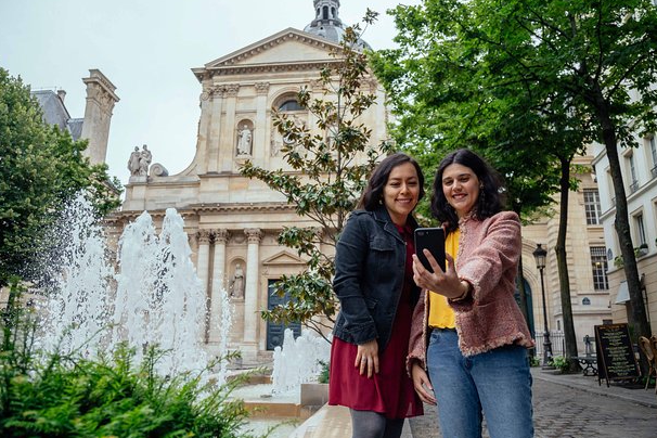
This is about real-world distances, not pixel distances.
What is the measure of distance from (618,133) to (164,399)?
15.2 m

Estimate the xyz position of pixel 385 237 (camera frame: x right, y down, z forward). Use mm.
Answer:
(276, 92, 2455)

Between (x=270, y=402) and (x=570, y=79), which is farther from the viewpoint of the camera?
(x=570, y=79)

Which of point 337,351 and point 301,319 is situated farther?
point 301,319

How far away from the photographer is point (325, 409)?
6289 mm

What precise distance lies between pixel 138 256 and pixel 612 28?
13.6m

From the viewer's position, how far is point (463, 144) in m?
13.7

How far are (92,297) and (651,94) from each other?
739 inches

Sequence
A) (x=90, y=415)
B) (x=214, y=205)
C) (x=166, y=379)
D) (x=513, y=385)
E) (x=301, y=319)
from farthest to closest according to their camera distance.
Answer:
(x=214, y=205)
(x=301, y=319)
(x=513, y=385)
(x=166, y=379)
(x=90, y=415)

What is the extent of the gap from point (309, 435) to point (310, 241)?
3.76 meters

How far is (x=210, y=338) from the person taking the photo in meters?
29.4

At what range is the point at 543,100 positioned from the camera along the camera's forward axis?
499 inches

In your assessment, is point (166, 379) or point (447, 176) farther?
point (447, 176)

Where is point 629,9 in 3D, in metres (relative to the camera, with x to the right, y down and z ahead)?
(6.64, -4.63, 11.33)

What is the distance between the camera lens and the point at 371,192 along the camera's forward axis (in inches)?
104

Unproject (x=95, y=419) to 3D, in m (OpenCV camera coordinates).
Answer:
(-0.57, 0.49, 1.23)

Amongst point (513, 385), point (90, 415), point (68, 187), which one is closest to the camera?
point (90, 415)

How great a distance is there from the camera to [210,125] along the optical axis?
3485 cm

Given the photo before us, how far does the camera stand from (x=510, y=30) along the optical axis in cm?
1140

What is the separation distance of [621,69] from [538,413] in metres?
8.93

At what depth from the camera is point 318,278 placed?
7431 mm

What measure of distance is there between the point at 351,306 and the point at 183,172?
34410 mm

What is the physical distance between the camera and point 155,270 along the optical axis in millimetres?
20763
